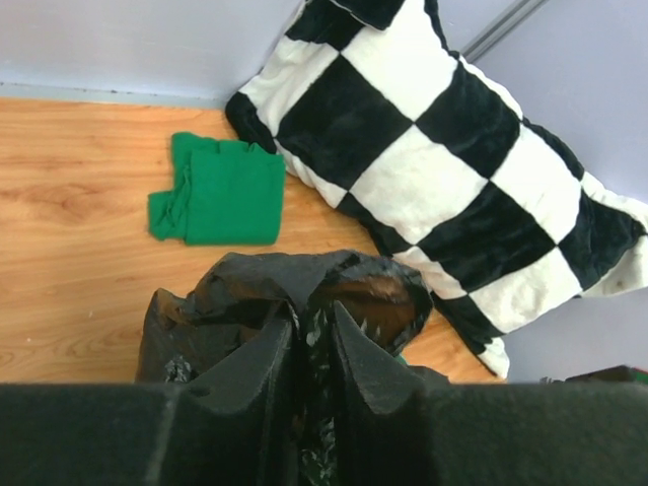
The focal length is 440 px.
1. Could you estimate how much farther the spot at (629,119) is from the camera than the spot at (145,269) (millimetres)? Return JSON.
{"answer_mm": 162}
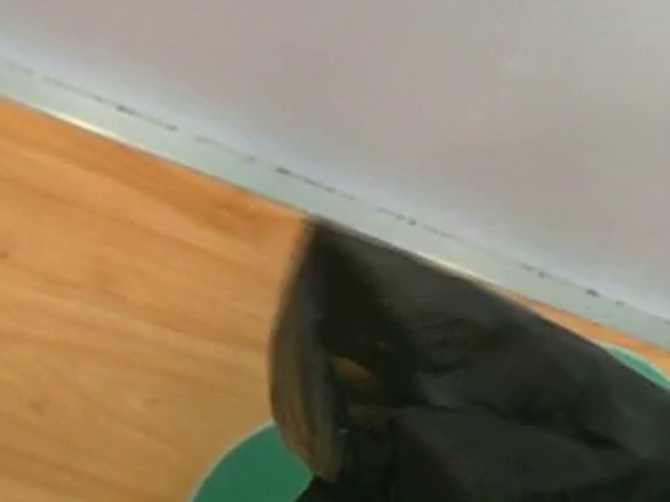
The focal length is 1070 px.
2. Could you estimate how much farther the spot at (475,23) is from the camera than the spot at (335,458) (millimetres)? Return JSON.
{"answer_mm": 426}
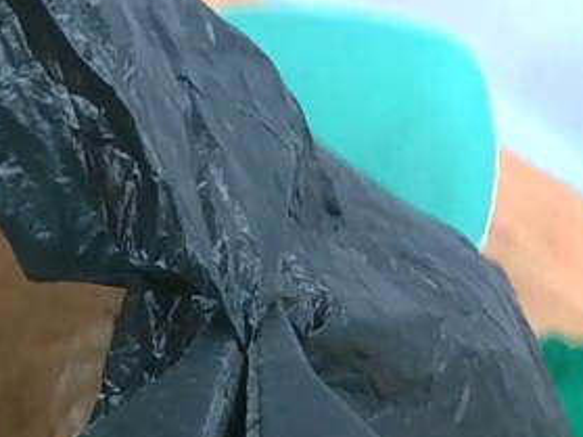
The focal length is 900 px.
3. Could you estimate how much farther the spot at (542,218) is from the camera than the spot at (155,302) (millimetres)? Return JSON.
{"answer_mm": 696}
